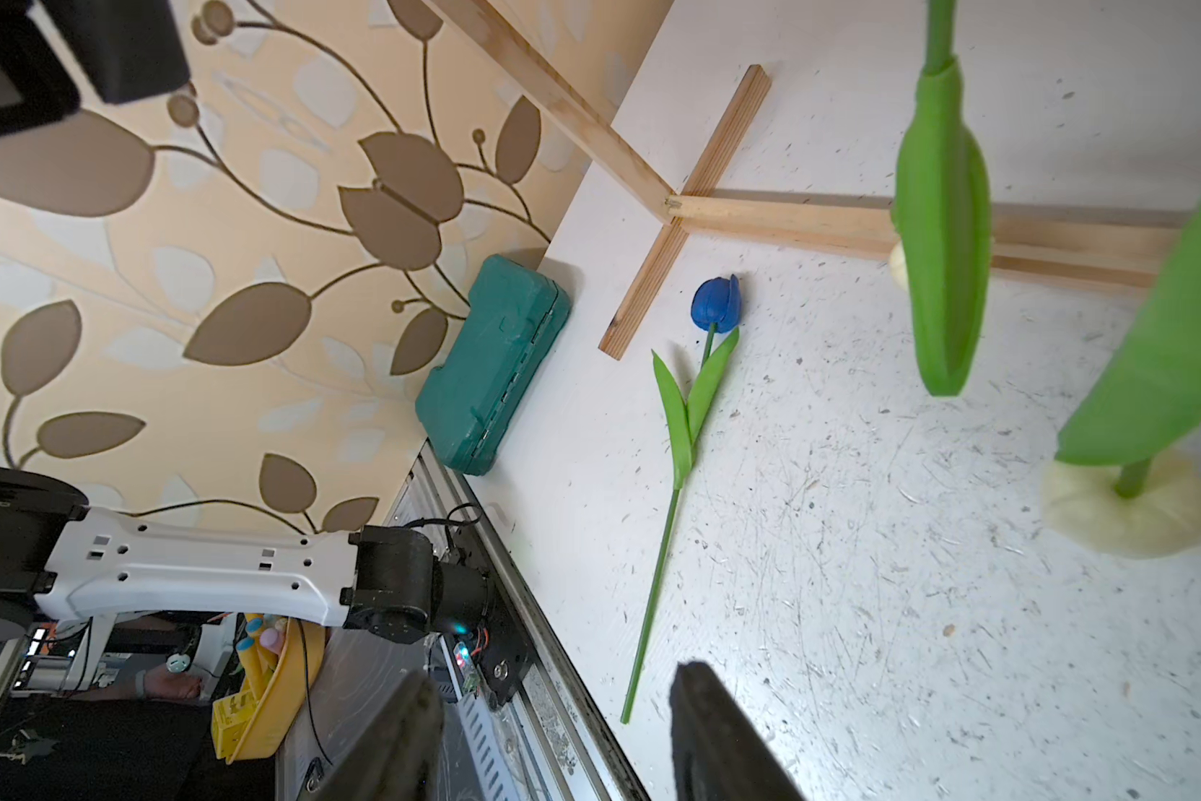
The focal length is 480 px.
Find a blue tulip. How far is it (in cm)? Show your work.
Position in the image: (715, 310)
Opposite edges: (715, 278), (715, 331)
Apparent size = 331 - 278 = 53 px
Physical size: about 3.9 cm
Depth = focal length * physical size / apparent size = 480 * 3.9 / 53 = 35.3 cm
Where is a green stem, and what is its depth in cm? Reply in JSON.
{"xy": [652, 599], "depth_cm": 36.1}
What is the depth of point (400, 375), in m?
0.707
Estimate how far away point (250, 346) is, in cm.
60.8
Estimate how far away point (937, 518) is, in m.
0.247
